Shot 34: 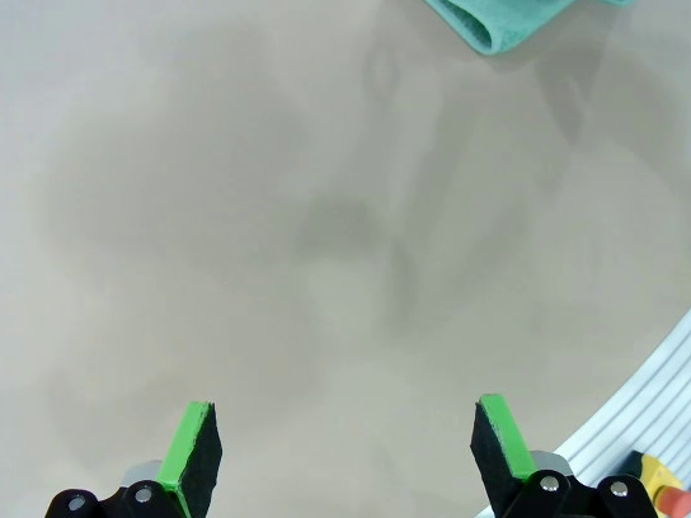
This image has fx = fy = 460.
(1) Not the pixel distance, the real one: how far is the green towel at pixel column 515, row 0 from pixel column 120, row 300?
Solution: Approximately 34 cm
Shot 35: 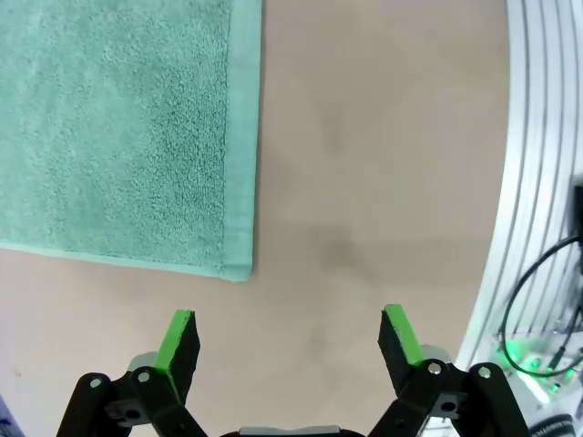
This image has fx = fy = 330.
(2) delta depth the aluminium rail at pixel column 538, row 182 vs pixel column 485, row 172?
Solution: Approximately 13 cm
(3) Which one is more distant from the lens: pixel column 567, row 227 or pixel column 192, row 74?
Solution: Pixel column 567, row 227
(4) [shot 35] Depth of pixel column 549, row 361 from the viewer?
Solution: Approximately 34 cm
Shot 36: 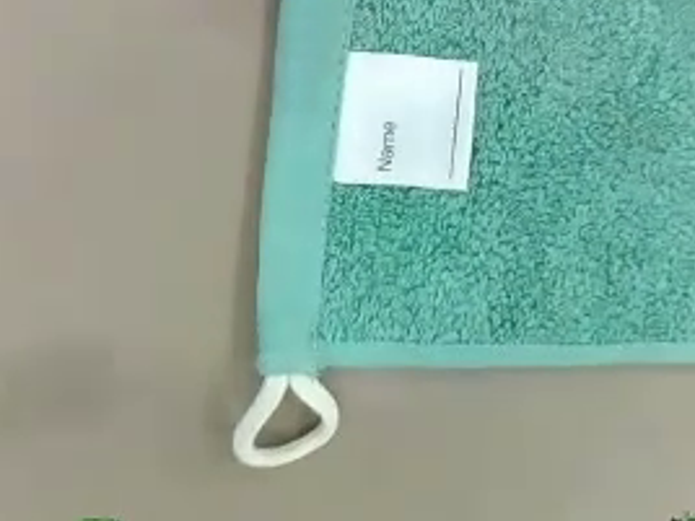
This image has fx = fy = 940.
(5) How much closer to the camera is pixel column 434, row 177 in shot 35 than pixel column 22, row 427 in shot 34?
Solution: 8 cm
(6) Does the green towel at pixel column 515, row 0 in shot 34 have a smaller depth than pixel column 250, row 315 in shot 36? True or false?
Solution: False
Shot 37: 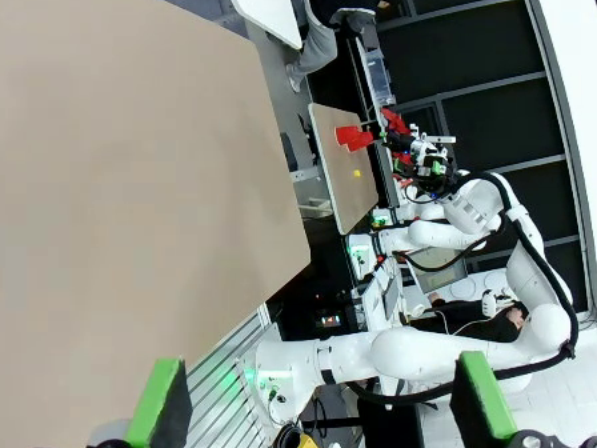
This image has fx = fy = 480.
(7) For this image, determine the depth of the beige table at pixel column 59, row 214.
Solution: Approximately 48 cm
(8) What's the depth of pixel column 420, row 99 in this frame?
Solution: Approximately 357 cm
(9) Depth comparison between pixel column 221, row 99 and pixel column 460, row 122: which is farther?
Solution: Pixel column 460, row 122
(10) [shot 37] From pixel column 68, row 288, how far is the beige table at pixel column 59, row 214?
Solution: Approximately 8 cm
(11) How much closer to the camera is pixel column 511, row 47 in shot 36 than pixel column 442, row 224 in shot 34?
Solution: 6 cm
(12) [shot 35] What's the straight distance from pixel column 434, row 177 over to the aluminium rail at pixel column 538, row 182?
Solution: Approximately 24 cm
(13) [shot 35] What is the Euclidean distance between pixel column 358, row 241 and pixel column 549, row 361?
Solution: Approximately 41 cm
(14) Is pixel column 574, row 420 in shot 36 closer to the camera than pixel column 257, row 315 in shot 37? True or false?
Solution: True
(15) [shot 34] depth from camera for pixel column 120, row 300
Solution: Approximately 27 cm
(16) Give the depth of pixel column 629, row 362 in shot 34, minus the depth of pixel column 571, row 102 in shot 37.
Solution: -280 cm
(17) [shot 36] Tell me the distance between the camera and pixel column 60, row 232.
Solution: Approximately 22 cm
